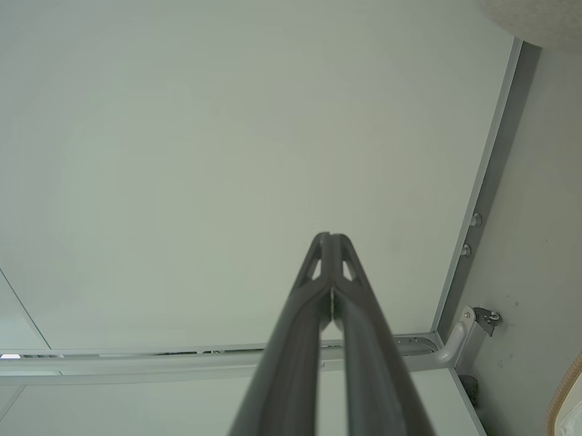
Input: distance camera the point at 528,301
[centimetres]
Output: About 58.9 centimetres
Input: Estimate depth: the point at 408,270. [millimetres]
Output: About 788 millimetres
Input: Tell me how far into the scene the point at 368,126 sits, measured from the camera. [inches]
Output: About 23.9 inches
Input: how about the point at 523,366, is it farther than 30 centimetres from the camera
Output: Yes
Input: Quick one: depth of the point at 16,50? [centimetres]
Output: About 54.8 centimetres
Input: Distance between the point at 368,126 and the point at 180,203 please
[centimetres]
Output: About 44.3 centimetres
